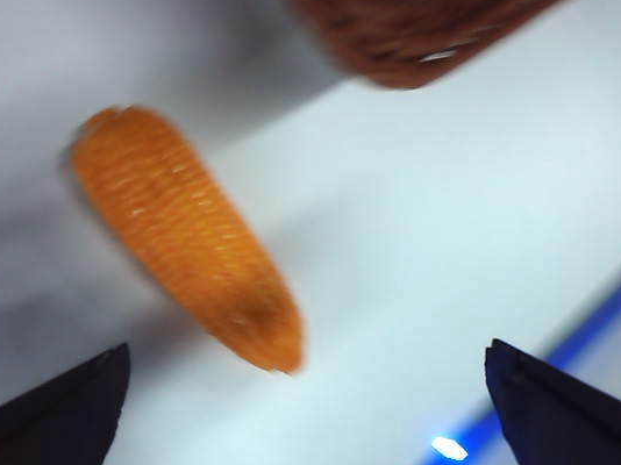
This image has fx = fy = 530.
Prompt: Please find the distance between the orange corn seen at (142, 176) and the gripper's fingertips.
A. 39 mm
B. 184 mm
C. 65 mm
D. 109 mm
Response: D

